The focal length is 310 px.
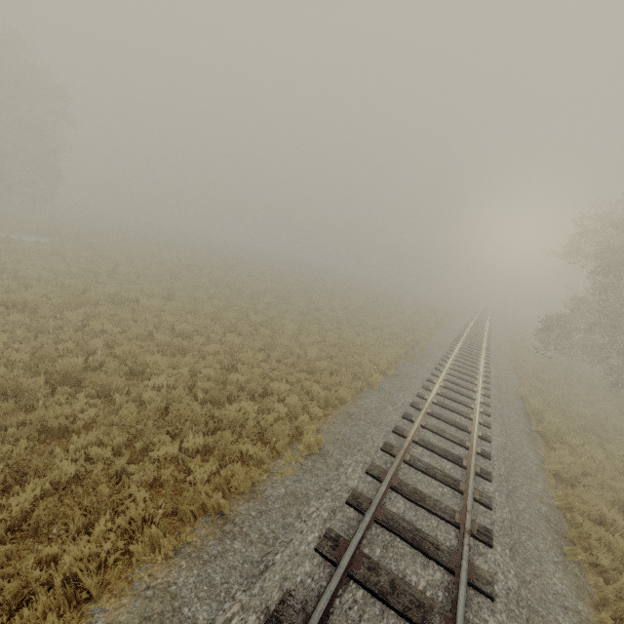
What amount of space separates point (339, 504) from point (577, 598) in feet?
14.1

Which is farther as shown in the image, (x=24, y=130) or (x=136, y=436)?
(x=24, y=130)

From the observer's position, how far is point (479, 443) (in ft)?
30.2

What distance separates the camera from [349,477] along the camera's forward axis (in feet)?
21.2

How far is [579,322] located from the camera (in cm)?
2228

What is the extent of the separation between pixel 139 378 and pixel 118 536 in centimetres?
475

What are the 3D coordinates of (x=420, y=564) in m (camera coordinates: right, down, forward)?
(1.72, 4.00, 4.95)

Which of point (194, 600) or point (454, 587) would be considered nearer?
point (194, 600)

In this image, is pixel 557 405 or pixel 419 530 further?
pixel 557 405

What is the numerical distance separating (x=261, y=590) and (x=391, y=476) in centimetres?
332

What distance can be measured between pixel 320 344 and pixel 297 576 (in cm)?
1088

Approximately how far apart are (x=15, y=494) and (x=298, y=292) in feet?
78.0

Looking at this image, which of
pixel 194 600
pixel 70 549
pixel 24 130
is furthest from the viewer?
pixel 24 130

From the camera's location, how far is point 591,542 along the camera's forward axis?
643 centimetres

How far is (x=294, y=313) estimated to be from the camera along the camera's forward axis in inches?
789

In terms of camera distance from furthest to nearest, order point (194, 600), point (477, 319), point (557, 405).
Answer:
point (477, 319), point (557, 405), point (194, 600)

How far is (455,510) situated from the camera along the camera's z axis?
6.21 metres

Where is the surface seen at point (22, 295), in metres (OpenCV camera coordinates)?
(-10.86, -0.60, 11.72)

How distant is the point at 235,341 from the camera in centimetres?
1254

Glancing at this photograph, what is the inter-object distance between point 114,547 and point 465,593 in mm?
5013

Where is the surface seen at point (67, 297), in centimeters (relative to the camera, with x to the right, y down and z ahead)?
(-966, -56, 1234)

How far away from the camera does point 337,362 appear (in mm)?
14070
